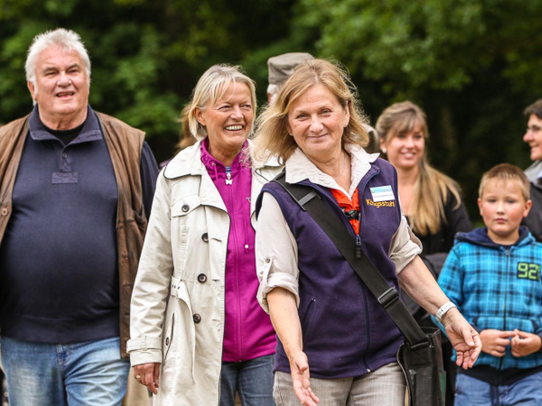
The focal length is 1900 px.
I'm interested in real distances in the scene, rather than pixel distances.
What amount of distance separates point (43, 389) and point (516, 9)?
61.9 ft

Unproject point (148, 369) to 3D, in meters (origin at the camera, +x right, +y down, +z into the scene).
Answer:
(-0.56, 0.77, 8.77)

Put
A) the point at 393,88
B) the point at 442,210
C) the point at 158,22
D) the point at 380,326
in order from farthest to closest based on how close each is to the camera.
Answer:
the point at 158,22 → the point at 393,88 → the point at 442,210 → the point at 380,326

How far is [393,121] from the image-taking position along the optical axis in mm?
12605

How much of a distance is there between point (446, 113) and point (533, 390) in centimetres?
2607

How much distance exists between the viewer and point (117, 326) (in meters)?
9.47

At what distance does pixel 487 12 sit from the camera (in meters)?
26.9

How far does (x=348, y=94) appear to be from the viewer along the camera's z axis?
7.85 meters

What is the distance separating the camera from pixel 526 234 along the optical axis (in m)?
11.4

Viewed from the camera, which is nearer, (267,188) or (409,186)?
(267,188)

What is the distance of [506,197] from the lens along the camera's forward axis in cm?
1140

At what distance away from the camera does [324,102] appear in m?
7.68

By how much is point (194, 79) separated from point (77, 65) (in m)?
26.9

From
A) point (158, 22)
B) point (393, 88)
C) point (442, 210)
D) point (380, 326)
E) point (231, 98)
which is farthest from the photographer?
point (158, 22)

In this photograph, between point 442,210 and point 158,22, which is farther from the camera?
point 158,22

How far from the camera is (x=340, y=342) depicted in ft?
24.3

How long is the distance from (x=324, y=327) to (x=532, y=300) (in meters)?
3.80

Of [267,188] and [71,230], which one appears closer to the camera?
[267,188]

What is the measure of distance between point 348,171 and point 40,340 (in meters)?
2.13

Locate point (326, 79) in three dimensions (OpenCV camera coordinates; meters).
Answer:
(0.23, -0.50, 7.74)

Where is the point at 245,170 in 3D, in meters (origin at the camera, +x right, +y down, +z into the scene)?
(-0.12, -0.16, 9.11)

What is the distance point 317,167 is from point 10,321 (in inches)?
93.6

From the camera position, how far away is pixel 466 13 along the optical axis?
25.6 meters
